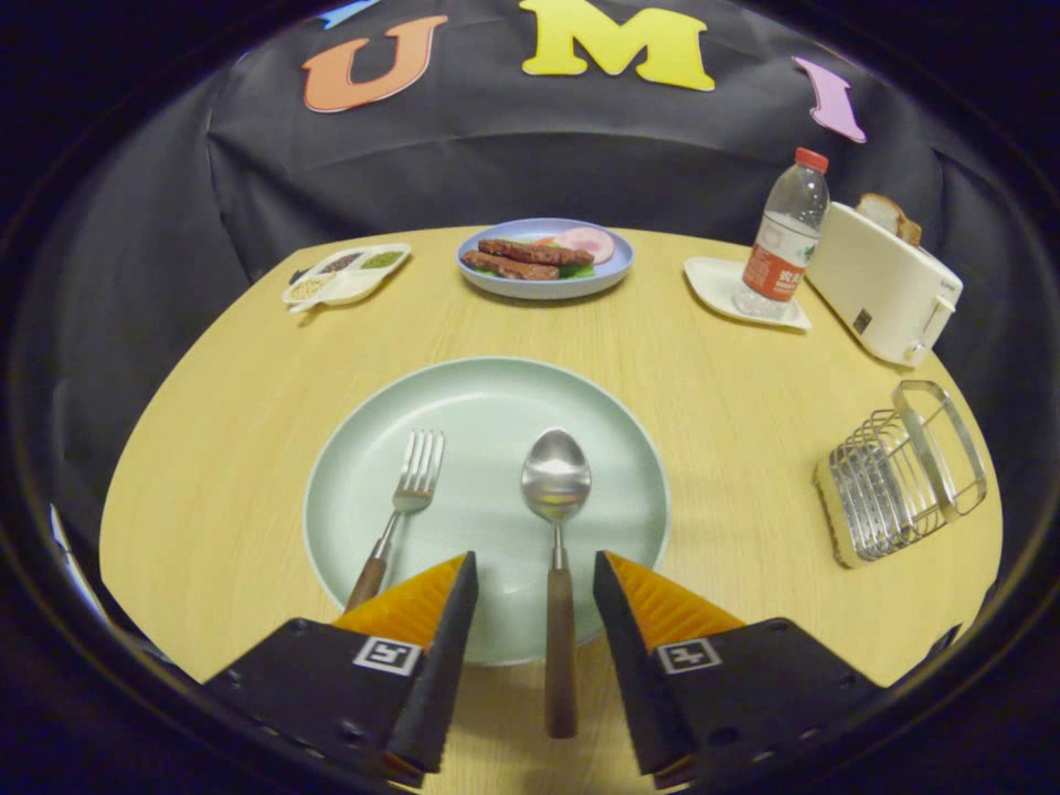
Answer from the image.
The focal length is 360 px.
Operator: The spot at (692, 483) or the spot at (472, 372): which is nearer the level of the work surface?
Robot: the spot at (692, 483)
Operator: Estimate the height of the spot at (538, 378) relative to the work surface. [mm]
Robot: 23 millimetres
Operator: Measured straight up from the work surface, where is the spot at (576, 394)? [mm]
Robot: 22 millimetres
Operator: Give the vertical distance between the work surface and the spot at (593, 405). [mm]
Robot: 21 millimetres
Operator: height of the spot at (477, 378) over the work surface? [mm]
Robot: 20 millimetres
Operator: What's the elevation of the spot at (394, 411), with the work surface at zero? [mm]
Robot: 18 millimetres
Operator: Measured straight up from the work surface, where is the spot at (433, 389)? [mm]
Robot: 20 millimetres
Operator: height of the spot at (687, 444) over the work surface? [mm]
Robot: 0 millimetres
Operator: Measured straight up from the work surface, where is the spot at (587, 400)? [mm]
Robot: 22 millimetres
